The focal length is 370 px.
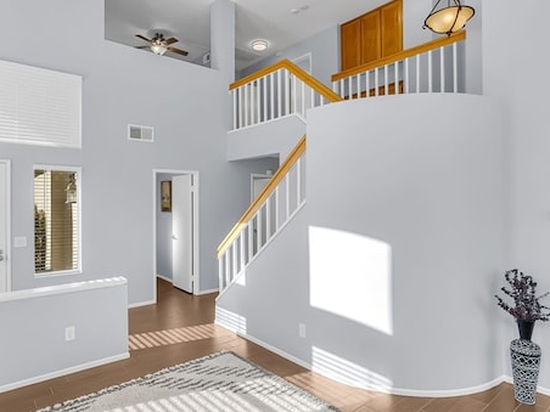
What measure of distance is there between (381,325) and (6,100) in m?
4.69

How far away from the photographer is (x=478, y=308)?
3.02m

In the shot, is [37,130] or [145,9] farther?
[145,9]

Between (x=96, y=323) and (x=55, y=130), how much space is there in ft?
8.58

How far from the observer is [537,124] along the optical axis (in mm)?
3039

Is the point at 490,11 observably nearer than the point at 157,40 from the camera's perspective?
Yes

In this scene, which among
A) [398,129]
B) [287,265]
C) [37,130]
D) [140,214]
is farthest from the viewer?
[140,214]

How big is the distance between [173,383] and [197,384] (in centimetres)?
20

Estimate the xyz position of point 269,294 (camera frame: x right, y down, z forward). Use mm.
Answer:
(-68, 913, 3793)

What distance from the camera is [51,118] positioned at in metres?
4.41

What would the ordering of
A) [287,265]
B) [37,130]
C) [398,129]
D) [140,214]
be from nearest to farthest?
[398,129] < [287,265] < [37,130] < [140,214]

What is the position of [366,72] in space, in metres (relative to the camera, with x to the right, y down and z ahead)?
(1.29, -1.90, 5.27)

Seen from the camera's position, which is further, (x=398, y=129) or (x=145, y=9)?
(x=145, y=9)

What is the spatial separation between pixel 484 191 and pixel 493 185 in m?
0.12

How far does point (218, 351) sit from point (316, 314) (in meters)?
1.12

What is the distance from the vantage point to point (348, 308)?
3.13 meters

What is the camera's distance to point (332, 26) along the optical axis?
23.3 ft

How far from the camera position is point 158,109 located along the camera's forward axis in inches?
214

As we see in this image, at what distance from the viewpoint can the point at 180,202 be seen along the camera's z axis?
247 inches

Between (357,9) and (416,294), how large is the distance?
5.51 metres

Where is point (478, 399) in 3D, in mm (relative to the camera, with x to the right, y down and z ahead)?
(1527, 1460, 2920)

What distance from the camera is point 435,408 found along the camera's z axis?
277cm

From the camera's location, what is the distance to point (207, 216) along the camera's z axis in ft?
19.8
